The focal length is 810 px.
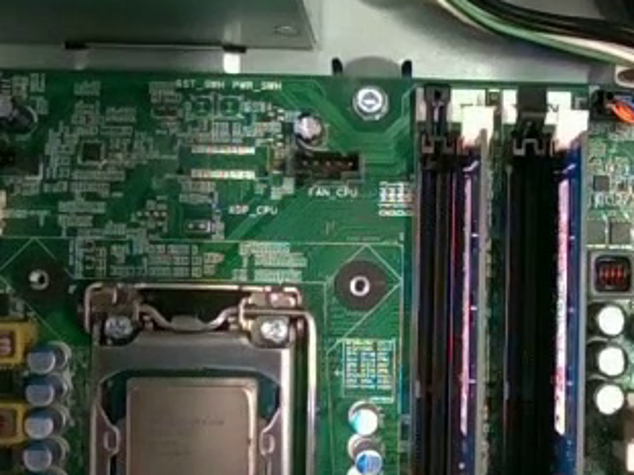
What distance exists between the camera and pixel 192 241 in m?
0.20

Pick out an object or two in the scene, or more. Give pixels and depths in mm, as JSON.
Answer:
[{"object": "processor", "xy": [186, 455], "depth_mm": 187}]

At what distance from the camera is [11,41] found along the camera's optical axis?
0.693ft

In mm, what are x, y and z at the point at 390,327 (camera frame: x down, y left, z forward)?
(21, -17, 190)

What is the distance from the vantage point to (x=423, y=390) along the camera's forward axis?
0.19m

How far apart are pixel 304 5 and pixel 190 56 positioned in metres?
0.04

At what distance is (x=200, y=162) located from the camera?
0.20m

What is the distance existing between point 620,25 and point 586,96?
1.8cm

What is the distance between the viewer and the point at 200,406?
0.615 feet

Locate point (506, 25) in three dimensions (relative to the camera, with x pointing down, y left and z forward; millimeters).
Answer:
(-49, -44, 185)

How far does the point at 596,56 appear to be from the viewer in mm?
186

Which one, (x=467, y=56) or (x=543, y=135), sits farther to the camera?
(x=467, y=56)

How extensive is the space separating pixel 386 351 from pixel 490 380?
0.03 meters

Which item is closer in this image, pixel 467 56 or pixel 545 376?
pixel 545 376

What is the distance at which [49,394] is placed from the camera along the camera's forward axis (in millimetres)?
189

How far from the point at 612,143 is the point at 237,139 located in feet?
0.29

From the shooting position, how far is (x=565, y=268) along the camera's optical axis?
17.0cm
